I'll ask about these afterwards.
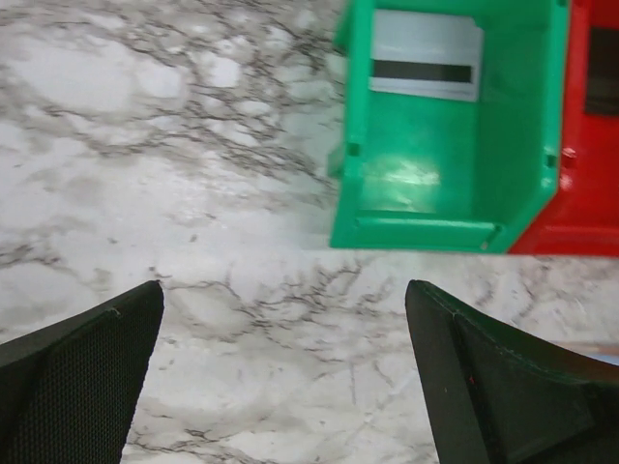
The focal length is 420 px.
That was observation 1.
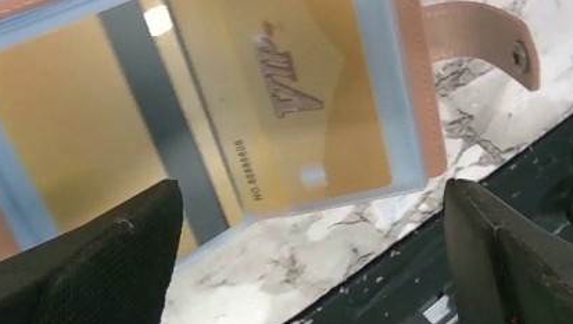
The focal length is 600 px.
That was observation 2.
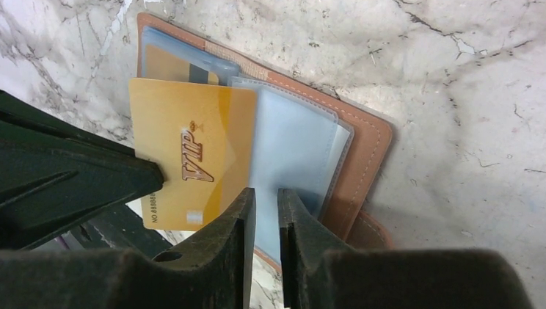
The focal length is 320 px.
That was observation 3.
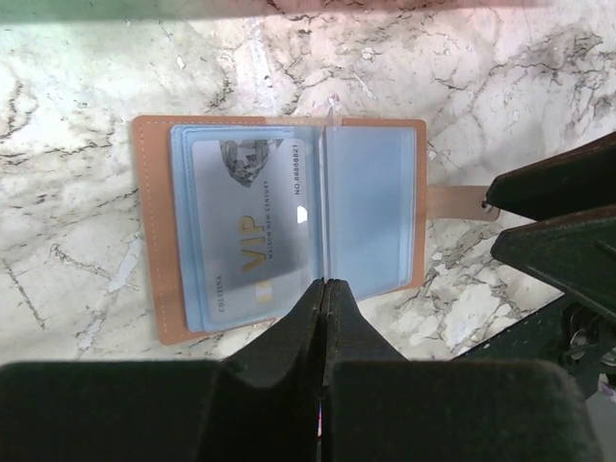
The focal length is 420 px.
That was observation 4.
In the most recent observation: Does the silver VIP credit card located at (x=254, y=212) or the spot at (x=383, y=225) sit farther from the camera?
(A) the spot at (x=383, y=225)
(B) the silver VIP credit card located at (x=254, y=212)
A
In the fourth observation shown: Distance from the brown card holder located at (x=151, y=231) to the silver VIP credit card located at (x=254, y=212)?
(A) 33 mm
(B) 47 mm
B
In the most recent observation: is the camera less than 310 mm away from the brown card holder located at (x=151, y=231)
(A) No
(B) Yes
B
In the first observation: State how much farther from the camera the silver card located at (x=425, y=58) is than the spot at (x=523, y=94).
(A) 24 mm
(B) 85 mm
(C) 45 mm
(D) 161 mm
C
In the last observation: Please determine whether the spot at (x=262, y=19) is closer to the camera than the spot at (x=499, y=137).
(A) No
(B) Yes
B
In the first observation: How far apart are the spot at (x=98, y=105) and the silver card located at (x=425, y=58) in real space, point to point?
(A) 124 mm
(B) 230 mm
B
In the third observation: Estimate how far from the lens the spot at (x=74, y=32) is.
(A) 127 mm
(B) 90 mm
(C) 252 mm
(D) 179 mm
C
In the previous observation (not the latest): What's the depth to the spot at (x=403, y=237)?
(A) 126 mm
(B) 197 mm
A
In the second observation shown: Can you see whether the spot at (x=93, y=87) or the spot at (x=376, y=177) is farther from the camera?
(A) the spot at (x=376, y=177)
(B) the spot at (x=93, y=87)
A
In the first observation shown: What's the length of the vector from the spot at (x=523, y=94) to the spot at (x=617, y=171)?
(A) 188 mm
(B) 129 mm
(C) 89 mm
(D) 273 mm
B
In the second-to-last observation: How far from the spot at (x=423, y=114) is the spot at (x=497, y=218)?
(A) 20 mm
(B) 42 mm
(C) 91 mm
B
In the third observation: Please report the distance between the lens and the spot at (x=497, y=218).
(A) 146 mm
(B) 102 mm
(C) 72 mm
B
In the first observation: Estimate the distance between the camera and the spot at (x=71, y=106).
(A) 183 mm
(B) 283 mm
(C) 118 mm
B
